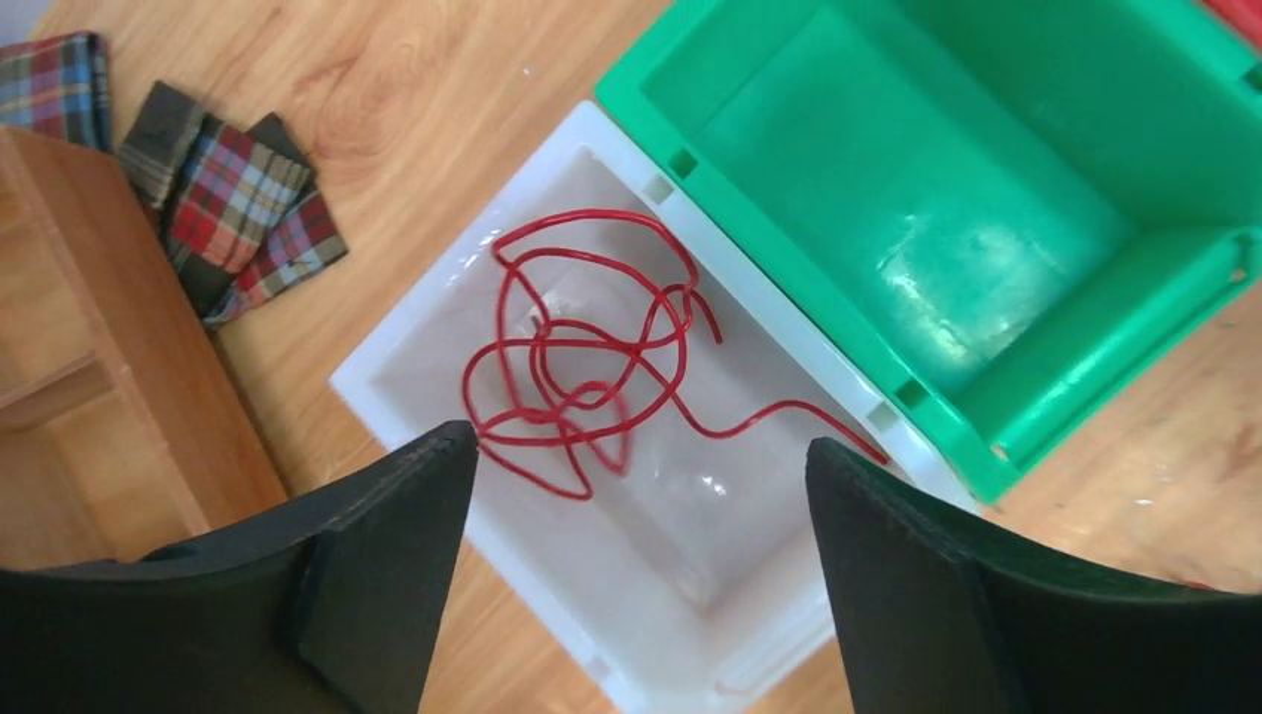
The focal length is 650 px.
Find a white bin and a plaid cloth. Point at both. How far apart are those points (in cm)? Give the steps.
White bin: at (668, 576), depth ≈ 26.4 cm
Plaid cloth: at (238, 185), depth ≈ 27.8 cm
Difference in the image plane ≈ 25.0 cm
Depth difference = 27.8 - 26.4 = 1.4 cm
Total distance = √(difference in the image plane² + depth difference²) = √(25.0² + 1.4²) = 25.0 cm
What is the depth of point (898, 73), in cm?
24.1
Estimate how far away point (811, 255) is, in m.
0.25
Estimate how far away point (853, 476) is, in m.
0.12
